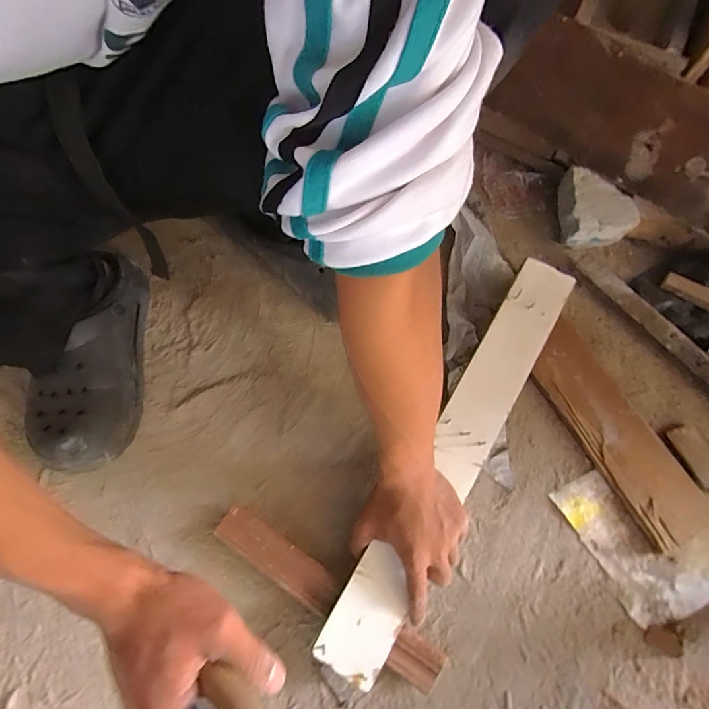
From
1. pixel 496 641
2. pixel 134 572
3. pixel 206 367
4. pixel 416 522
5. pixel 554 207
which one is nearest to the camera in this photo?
pixel 134 572

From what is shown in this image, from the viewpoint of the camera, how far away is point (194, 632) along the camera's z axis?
251 mm

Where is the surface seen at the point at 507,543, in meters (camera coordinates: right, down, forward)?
(0.178, 0.219, 0.482)

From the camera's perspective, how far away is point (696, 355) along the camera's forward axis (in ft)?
1.756

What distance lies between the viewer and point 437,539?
0.409 meters

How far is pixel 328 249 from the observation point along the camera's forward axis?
0.699 feet

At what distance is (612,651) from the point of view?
0.454 m

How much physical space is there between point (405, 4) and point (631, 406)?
530mm

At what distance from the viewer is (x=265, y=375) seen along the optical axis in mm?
536

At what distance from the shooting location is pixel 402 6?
146 millimetres

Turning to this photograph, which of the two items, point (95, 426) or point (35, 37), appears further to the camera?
point (95, 426)

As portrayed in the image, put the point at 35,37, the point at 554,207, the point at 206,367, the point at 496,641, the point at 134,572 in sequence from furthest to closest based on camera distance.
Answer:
the point at 554,207, the point at 206,367, the point at 496,641, the point at 134,572, the point at 35,37

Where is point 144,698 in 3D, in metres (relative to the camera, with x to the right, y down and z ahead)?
(-0.118, 0.193, 0.234)

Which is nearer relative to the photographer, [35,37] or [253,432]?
[35,37]

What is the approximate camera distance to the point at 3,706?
0.421 meters

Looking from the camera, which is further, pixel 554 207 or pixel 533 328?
pixel 554 207

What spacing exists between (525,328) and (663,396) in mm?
215

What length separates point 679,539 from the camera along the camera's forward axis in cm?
47.7

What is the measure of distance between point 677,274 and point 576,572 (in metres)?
0.415

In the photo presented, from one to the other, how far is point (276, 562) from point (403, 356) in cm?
31.4

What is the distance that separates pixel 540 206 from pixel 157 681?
67.0 centimetres

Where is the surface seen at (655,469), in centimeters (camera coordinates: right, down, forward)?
(35.8, 13.7, 49.6)

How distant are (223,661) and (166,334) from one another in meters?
0.402
